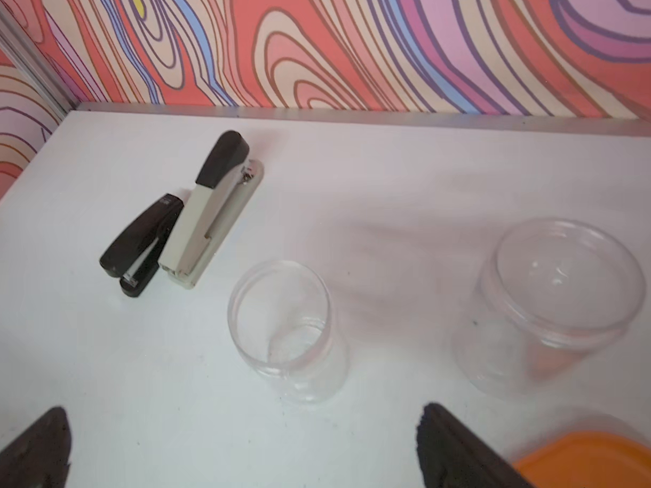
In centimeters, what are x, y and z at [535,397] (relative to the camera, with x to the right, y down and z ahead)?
(12.7, 8.9, 26.9)

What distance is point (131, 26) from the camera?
42.3 centimetres

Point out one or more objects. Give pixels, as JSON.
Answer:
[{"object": "wider empty clear jar", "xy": [556, 301]}, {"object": "small empty clear jar", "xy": [285, 332]}]

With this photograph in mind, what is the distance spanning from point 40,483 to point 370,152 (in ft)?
1.194

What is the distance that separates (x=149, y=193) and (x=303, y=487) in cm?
33.4

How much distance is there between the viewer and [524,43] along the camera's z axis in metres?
0.357

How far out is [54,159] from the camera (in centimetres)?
47.8

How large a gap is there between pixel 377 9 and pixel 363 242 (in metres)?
0.213

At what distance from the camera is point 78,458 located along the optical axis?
0.894ft

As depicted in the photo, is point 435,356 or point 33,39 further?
point 33,39

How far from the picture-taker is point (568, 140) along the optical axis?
1.195ft

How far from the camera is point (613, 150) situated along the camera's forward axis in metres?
0.353

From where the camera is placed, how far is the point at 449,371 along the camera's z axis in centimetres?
28.1

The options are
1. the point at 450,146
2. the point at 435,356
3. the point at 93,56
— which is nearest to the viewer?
the point at 435,356

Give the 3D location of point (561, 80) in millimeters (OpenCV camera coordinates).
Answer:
(209, -142, 377)

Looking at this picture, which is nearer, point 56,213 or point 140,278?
point 140,278

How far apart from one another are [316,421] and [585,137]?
12.62 inches

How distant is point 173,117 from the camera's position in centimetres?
47.7
